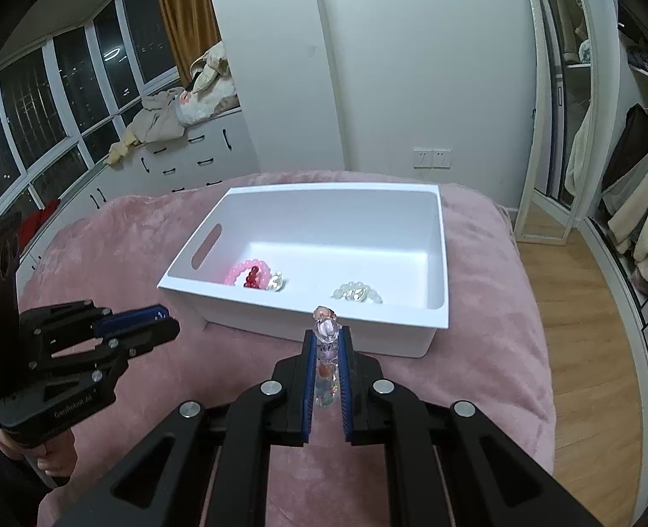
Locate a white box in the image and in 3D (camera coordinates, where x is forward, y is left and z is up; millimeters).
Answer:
(440, 257), at (220, -104, 6)

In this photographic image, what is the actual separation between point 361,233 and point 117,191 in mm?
2285

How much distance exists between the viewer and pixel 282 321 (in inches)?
9.91

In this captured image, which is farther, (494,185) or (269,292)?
(494,185)

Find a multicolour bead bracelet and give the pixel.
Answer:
(326,331)

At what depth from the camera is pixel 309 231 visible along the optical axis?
1.215 ft

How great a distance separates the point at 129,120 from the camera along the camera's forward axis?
1879mm

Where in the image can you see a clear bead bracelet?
[358,294]

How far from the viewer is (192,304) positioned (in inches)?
11.70

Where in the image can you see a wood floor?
(586, 305)

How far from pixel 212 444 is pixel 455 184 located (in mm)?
535

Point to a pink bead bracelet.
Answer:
[242,269]

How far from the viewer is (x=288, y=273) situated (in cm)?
36.4

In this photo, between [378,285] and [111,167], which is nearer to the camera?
[378,285]

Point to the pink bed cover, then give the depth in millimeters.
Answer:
(477, 369), 210 millimeters

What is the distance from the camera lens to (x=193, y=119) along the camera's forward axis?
1.237 m

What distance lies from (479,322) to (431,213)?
138 millimetres

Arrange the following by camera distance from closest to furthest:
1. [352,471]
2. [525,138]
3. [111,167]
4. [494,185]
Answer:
[352,471]
[525,138]
[494,185]
[111,167]

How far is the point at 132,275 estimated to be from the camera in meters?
0.432

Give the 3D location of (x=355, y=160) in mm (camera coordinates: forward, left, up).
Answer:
(1146, -142, 477)

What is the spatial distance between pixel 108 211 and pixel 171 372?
65.1cm

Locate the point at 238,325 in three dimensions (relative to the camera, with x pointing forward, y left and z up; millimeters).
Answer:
(302, 104, -75)

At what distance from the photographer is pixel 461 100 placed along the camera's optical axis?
2.687 ft
